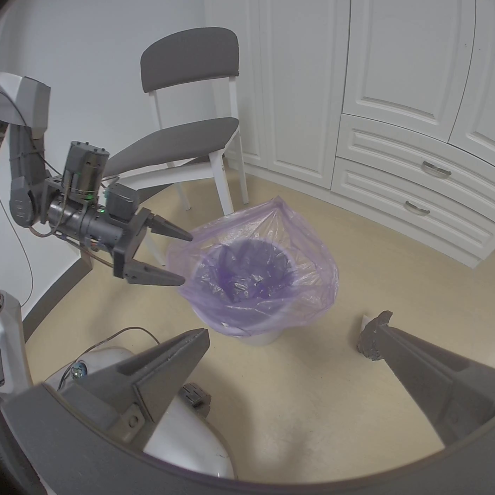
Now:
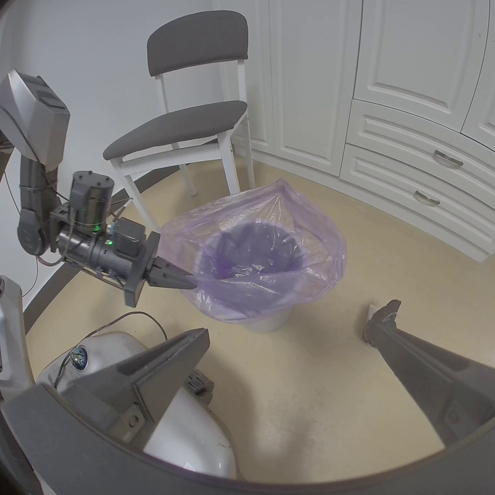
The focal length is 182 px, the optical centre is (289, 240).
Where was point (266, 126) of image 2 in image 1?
[258, 141]
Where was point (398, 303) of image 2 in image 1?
[390, 314]
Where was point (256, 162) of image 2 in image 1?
[249, 175]
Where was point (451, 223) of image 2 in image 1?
[442, 231]
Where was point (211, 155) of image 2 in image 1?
[203, 173]
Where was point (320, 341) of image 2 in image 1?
[315, 352]
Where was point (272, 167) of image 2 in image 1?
[265, 181]
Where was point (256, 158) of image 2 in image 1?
[249, 171]
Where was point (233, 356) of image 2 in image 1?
[229, 369]
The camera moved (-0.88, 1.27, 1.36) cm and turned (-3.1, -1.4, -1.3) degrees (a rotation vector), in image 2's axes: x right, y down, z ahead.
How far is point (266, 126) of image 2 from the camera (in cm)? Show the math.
In image 1: (258, 141)
Lens distortion: too large to triangulate
Estimated depth ~ 88.6 cm
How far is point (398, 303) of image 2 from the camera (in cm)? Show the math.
In image 1: (390, 314)
Lens distortion: too large to triangulate
Estimated depth ~ 36.8 cm
